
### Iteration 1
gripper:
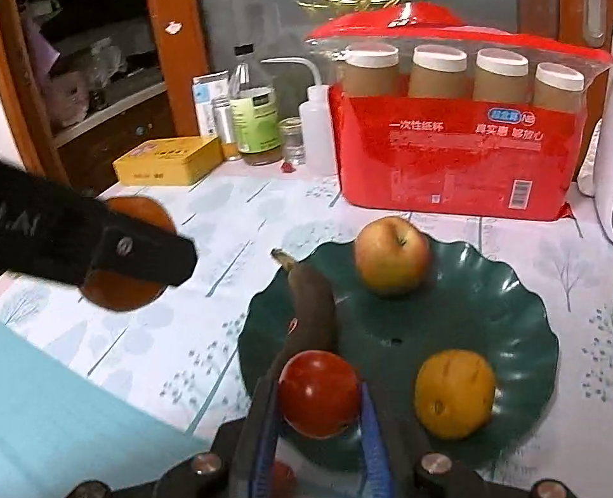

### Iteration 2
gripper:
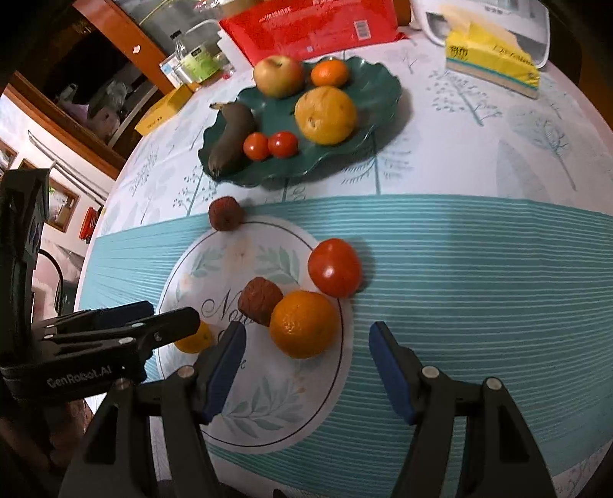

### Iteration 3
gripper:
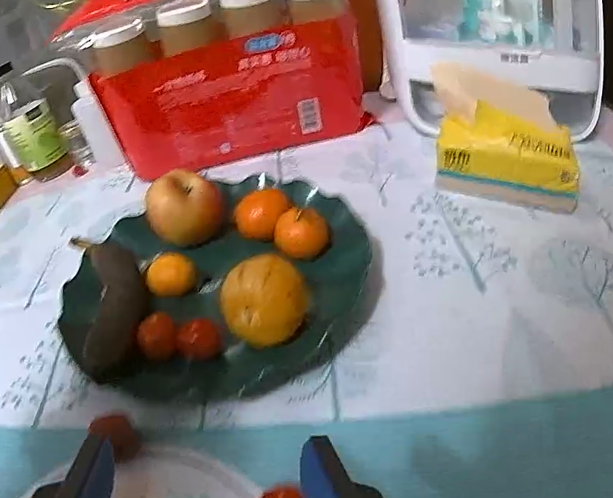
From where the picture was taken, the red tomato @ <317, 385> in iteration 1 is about 11.0 cm away.
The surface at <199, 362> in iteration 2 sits 8.2 cm from the camera.
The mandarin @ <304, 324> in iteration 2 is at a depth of 12.0 cm.
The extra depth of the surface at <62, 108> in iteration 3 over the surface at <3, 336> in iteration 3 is 25.1 cm.
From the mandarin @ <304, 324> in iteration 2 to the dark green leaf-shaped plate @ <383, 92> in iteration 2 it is 23.1 cm.
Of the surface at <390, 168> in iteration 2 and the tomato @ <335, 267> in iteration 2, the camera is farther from the surface at <390, 168> in iteration 2.
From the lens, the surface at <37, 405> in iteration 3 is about 26.4 cm away.
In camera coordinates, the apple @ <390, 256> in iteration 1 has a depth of 30.2 cm.
